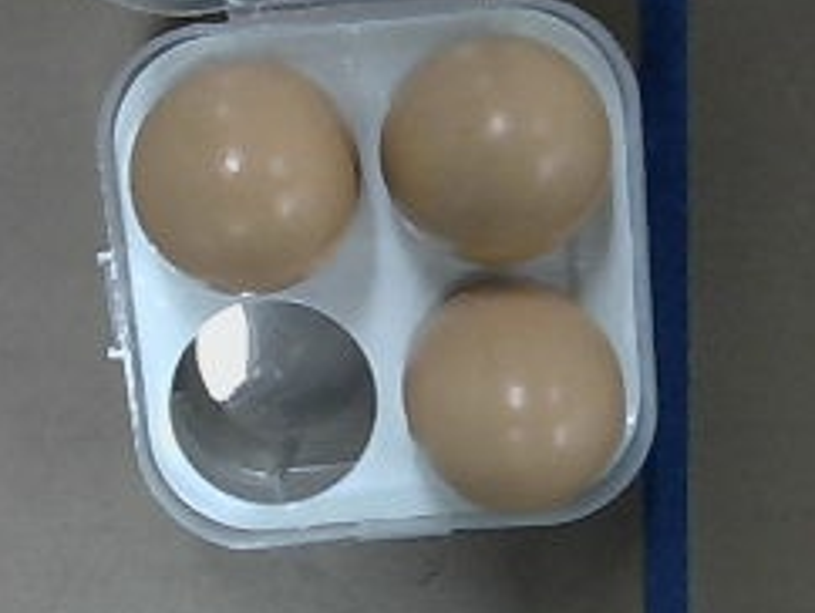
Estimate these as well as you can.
width of the brown egg @ column 244, row 176: 0.040 meters
the brown egg @ column 244, row 176 depth: 0.269 meters
